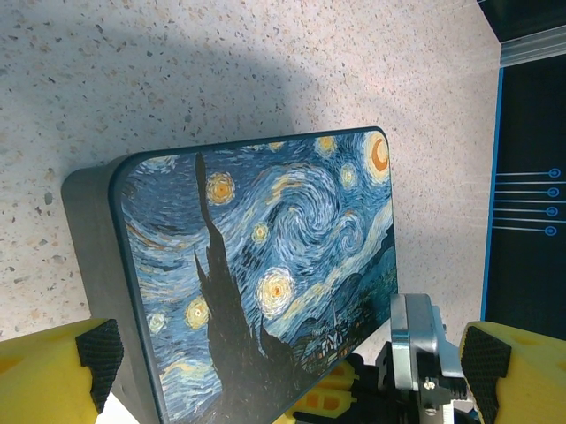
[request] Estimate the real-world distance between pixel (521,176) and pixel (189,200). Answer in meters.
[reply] 0.767 meters
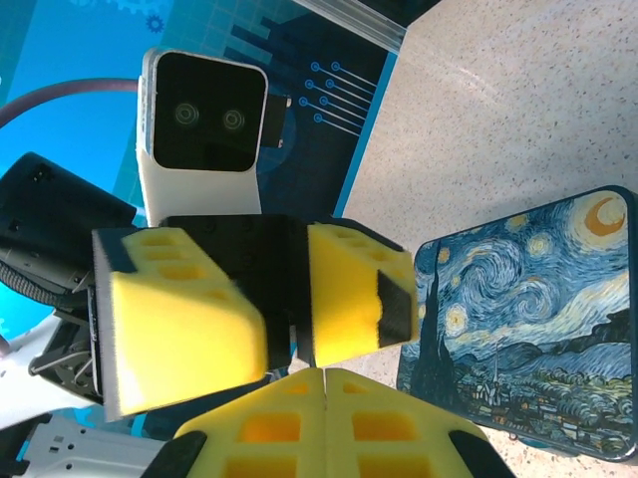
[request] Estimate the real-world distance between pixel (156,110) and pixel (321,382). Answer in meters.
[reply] 0.115 meters
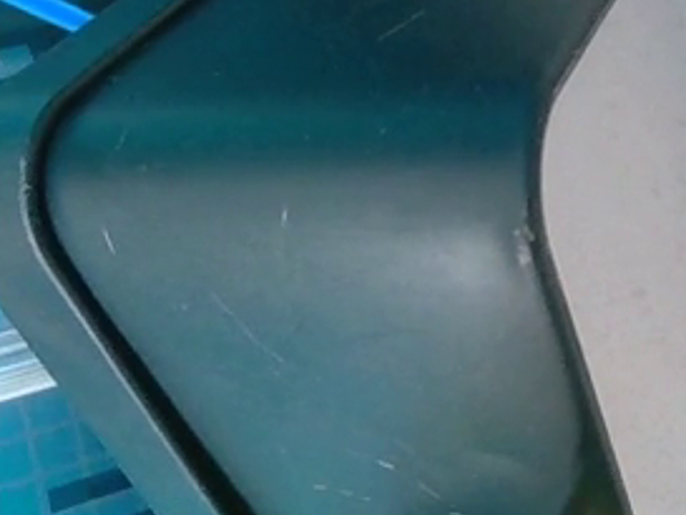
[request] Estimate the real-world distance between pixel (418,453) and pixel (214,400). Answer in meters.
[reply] 0.028 meters
